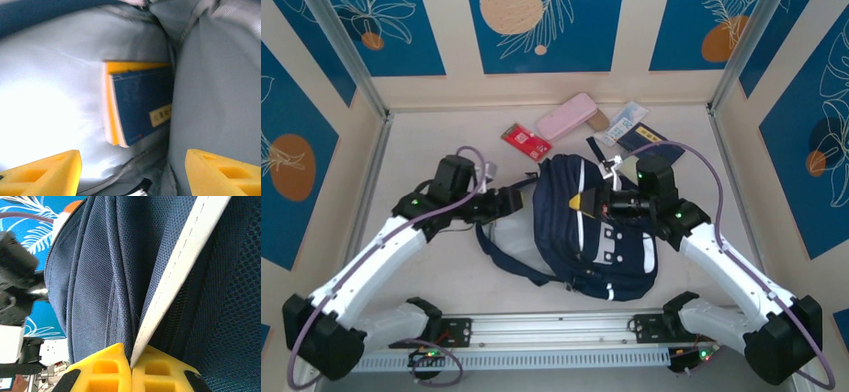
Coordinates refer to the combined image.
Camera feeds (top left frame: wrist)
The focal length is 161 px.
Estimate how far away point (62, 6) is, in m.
0.207
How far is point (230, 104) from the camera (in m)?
0.199
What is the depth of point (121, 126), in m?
0.255
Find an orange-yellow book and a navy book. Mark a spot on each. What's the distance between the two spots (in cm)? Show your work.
Orange-yellow book: pixel (112, 122), depth ~ 25.9 cm
Navy book: pixel (140, 104), depth ~ 28.6 cm
Offset in the image plane ~ 5.5 cm
Depth offset = 28.6 - 25.9 = 2.7 cm
Straight-line distance = sqrt(offset in the image plane**2 + depth offset**2) = sqrt(5.5**2 + 2.7**2) = 6.1 cm
